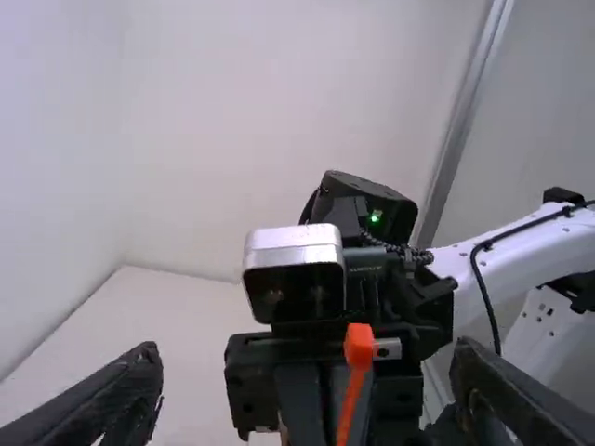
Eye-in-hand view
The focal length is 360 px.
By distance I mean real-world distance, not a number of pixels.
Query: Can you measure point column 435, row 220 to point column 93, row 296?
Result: I get 34.1 inches.
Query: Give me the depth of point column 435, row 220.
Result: Depth: 37.6 inches.
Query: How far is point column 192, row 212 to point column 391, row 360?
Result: 32.7 inches
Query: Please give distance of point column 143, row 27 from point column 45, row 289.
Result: approx 23.1 inches
